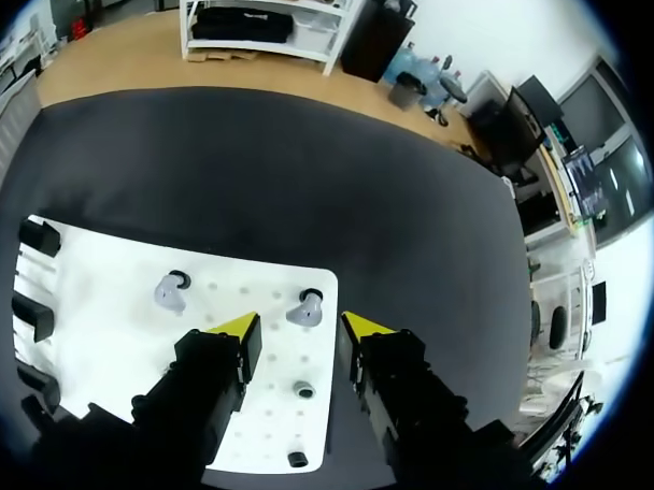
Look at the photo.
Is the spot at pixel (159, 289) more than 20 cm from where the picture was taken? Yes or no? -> no
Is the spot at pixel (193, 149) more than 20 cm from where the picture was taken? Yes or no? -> no
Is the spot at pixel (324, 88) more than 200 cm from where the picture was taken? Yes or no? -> no
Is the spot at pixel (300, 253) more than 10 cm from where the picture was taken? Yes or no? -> yes
